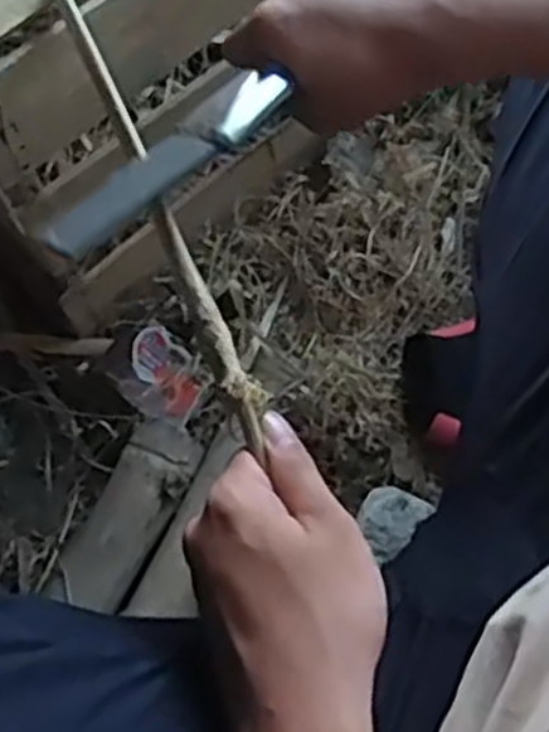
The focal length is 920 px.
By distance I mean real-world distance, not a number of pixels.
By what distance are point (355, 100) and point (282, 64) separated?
41mm

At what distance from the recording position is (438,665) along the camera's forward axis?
16.56 inches

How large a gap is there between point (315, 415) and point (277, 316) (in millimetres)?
92

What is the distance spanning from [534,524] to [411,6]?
0.820 feet

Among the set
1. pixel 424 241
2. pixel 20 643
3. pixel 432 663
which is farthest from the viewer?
pixel 424 241

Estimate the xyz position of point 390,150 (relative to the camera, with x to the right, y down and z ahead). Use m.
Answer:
(0.101, -0.189, 0.793)

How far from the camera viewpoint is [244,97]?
1.444ft

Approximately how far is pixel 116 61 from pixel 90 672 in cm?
35.1

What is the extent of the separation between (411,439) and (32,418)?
0.312 meters

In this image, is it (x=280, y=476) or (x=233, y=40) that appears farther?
(x=233, y=40)

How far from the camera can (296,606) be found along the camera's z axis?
36.1 centimetres

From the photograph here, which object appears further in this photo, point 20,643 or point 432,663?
point 432,663

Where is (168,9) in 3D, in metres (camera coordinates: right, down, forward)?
(-0.066, -0.221, 0.546)

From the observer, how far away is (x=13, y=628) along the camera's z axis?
0.385m

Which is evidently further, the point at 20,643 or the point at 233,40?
the point at 233,40

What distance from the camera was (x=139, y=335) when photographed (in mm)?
762

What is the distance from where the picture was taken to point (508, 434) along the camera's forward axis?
0.475m

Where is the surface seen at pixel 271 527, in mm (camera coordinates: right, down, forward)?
(-2, 61, 377)

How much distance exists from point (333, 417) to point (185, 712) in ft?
1.215

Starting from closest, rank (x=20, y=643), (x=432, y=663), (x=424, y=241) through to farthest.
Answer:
(x=20, y=643), (x=432, y=663), (x=424, y=241)

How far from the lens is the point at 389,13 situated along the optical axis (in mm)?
431

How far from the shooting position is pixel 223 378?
41.6 cm

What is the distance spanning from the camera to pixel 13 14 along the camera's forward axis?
0.487 m
